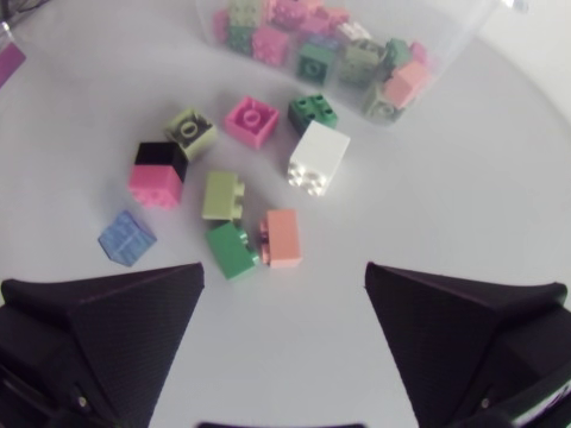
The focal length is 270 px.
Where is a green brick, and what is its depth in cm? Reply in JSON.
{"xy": [230, 249], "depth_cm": 15.6}
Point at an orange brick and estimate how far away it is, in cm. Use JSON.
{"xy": [282, 238], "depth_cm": 16.1}
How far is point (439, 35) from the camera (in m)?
0.12
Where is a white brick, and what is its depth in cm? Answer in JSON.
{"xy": [318, 155], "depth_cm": 18.5}
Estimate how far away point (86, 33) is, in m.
0.28
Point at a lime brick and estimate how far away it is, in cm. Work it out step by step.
Pixel: (225, 194)
Opposite edges: (205, 194), (242, 198)
Size in the image = √((242 - 205)² + (198 - 194)²) = 37 px
True size ≈ 2.4 cm
Distance from the camera = focal length · true size / size in the image = 270 · 2.4 / 37 = 17.5 cm
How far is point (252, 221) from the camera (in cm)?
19.5
